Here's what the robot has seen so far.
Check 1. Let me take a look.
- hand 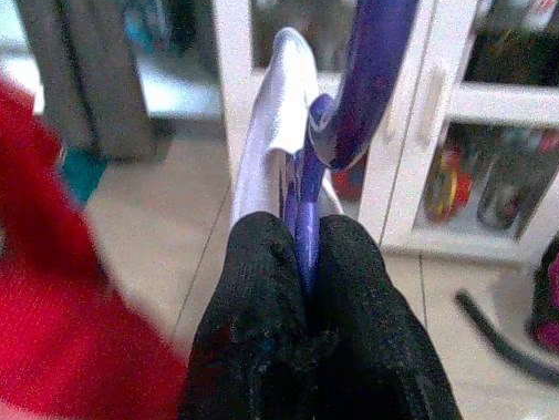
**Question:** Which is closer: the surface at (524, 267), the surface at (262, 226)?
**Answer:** the surface at (262, 226)

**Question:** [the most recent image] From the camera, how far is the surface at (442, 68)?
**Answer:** 75.1 centimeters

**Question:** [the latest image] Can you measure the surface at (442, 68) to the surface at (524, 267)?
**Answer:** 55.3 centimeters

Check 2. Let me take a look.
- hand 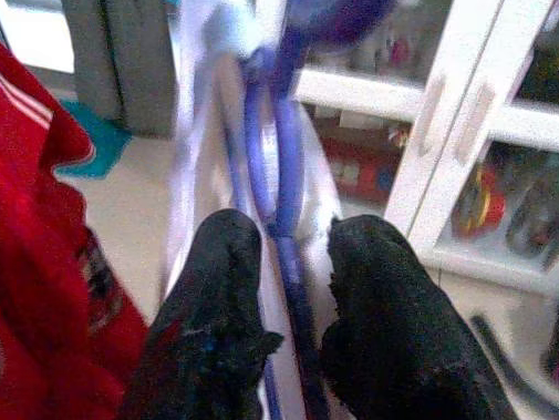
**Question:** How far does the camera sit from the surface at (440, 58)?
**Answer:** 68.6 centimeters

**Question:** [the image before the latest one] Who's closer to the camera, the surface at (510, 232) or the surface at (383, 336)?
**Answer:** the surface at (383, 336)

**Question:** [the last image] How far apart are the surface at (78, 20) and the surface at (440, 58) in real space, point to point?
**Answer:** 83.5 centimeters

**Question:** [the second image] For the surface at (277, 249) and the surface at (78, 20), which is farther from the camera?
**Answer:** the surface at (78, 20)

